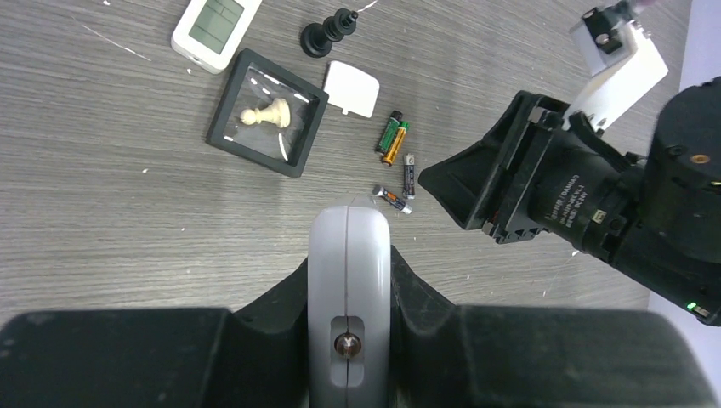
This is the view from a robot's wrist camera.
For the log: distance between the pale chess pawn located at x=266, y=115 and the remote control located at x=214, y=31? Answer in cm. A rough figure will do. 6 centimetres
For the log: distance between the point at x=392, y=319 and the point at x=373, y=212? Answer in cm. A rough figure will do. 2 centimetres
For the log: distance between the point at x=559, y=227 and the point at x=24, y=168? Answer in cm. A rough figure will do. 31 centimetres
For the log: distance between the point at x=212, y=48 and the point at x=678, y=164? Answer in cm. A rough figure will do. 25 centimetres
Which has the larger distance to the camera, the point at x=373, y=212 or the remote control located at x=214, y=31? the remote control located at x=214, y=31
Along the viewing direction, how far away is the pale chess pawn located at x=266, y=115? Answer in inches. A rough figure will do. 10 inches
